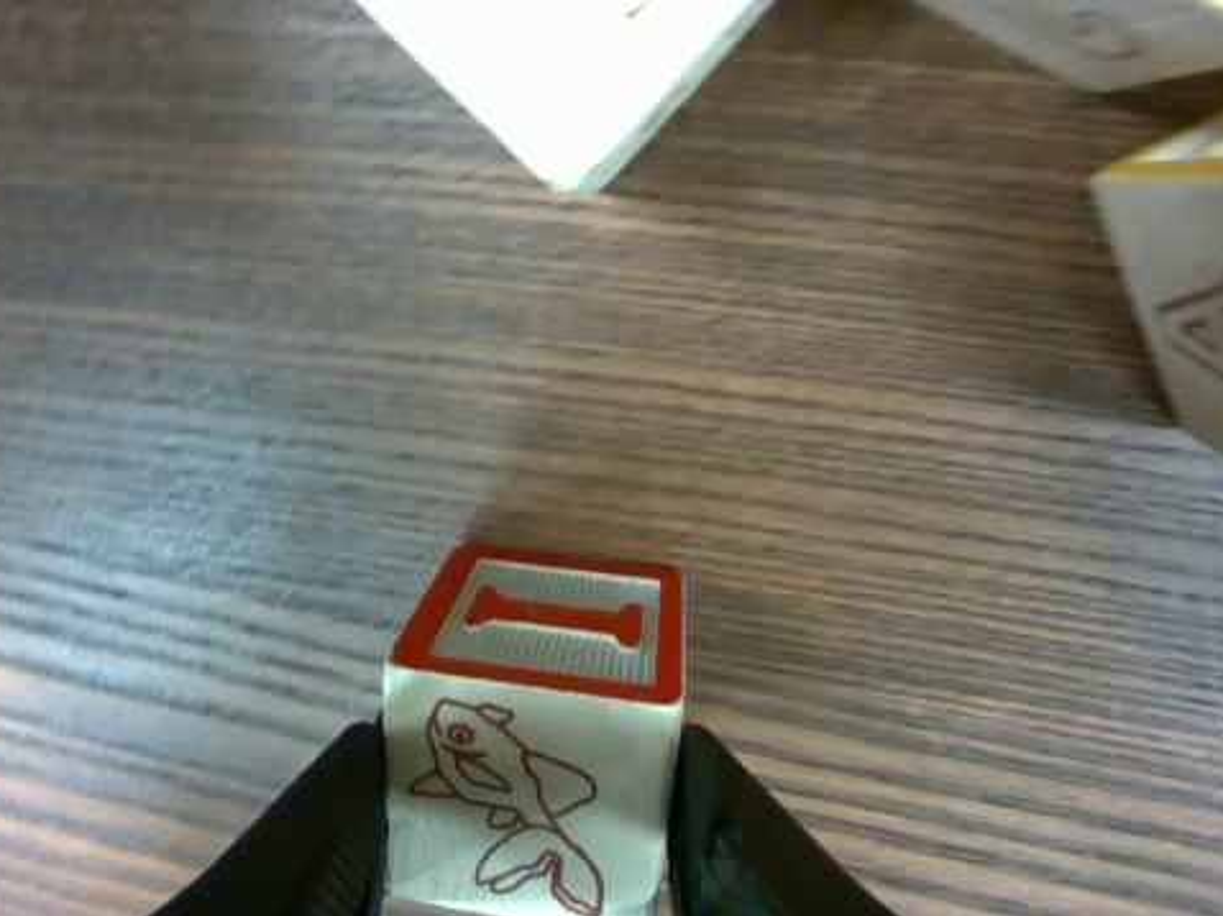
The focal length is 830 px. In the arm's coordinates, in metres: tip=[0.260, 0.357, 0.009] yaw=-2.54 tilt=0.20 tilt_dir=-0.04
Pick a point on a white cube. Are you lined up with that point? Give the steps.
White cube: pixel (533, 674)
Where the gripper would land: (527, 763)
Gap right in the picture ≈ 0.002 m
Gap up in the picture ≈ 0.015 m
Picture right, in the arm's axes = (cos(yaw), sin(yaw)) = (cos(-2.54), sin(-2.54)) = (-0.824, -0.566)
Picture up, in the arm's axes = (-sin(yaw), cos(yaw)) = (0.566, -0.824)
Move = gap right · picture right + gap up · picture up = 0.002 · (-0.824, -0.566) + 0.015 · (0.566, -0.824) = (0.007, -0.013) m
Goal = tip + move = (0.260, 0.357) + (0.007, -0.013) = (0.267, 0.344) m
Length of the move = √(0.007² + (-0.013)²) = 0.015 m
Lined up (within 0.02 m)? 0.015 < 0.02, so yes
